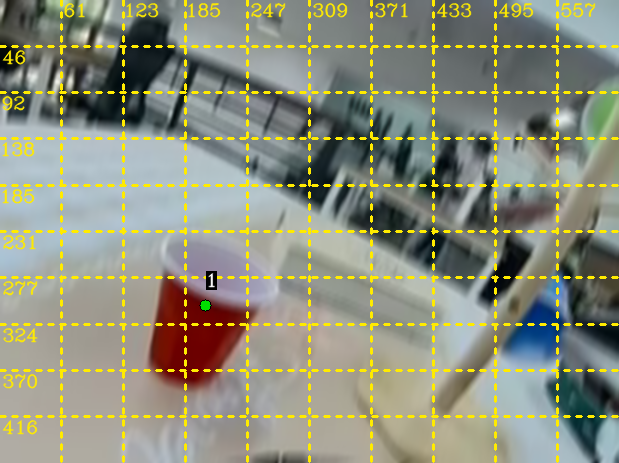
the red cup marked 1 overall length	9 centimetres
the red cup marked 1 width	6 centimetres
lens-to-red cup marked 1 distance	20 centimetres
